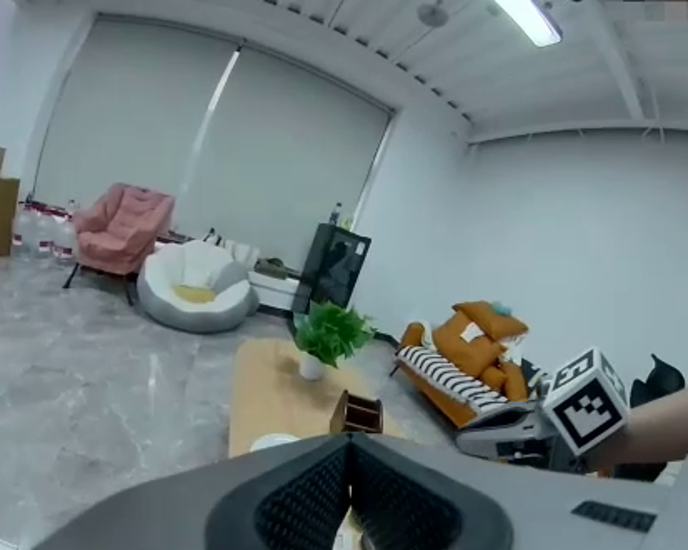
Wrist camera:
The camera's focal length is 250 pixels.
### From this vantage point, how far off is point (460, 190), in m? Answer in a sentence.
I'd say 2.86 meters.

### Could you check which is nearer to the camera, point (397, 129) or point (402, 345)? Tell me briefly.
Closer: point (402, 345)

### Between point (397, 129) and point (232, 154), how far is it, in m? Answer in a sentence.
It comes to 1.70 meters.

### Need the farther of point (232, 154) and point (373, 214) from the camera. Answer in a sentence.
My answer is point (373, 214).

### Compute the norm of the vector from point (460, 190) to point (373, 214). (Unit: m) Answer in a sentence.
I get 1.16 meters.

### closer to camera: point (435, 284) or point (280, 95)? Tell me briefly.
Going with point (280, 95).

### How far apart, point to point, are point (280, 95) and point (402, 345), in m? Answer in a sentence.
They're about 2.66 meters apart.

